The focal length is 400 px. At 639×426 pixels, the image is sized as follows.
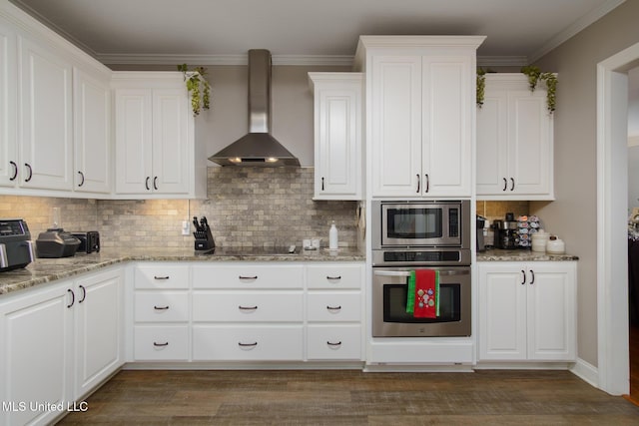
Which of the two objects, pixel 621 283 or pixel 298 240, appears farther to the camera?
pixel 298 240

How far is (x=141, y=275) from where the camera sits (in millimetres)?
3041

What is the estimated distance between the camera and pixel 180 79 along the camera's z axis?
132 inches

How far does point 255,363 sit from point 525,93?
311 cm

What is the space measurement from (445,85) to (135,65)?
2.80 m

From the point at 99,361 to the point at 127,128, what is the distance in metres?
1.85

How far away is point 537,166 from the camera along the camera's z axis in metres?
3.32

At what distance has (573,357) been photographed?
3.03 m

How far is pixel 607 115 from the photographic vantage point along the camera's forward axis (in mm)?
2732

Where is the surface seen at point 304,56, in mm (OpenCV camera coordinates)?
(-142, -1442, 3668)

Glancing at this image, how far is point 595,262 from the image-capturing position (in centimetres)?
283

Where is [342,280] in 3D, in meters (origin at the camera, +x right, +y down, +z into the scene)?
(0.18, 0.52, 3.04)

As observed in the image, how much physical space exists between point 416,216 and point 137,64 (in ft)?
9.52

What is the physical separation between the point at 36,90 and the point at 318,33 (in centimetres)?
201

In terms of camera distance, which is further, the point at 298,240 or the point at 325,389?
the point at 298,240

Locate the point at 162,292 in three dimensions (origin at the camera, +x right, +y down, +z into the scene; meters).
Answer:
(-1.20, 0.61, 3.04)

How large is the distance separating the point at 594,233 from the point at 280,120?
2698 mm

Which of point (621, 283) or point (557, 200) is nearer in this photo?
point (621, 283)

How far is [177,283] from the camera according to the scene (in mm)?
3043

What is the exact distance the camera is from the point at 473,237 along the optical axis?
302cm

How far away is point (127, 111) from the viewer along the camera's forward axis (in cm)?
335
